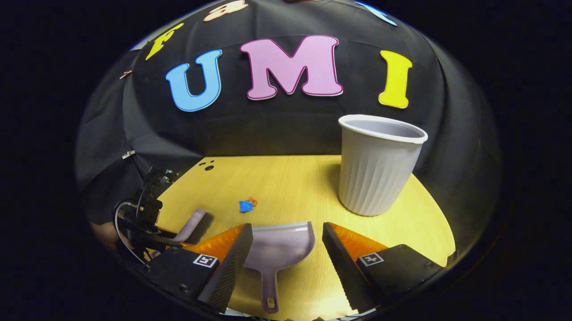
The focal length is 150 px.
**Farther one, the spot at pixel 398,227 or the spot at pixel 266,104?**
the spot at pixel 266,104

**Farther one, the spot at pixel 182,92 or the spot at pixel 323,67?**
the spot at pixel 182,92

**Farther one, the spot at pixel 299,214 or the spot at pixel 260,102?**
the spot at pixel 260,102

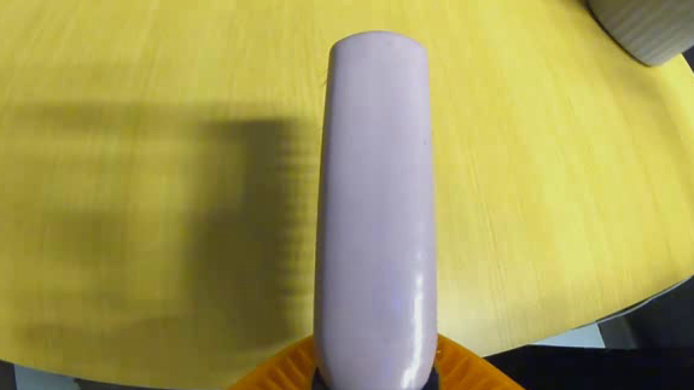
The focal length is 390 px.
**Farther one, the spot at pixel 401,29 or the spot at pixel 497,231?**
the spot at pixel 401,29

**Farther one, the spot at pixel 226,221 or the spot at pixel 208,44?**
the spot at pixel 208,44

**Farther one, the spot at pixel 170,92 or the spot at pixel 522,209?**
the spot at pixel 522,209

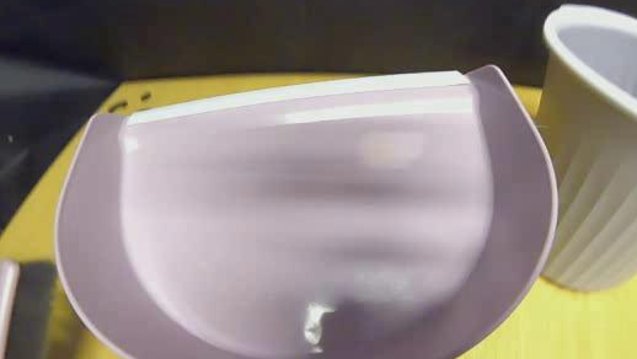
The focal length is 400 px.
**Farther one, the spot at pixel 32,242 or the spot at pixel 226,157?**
the spot at pixel 32,242

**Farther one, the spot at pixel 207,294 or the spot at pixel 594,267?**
the spot at pixel 594,267

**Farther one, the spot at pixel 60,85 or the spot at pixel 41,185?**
the spot at pixel 60,85

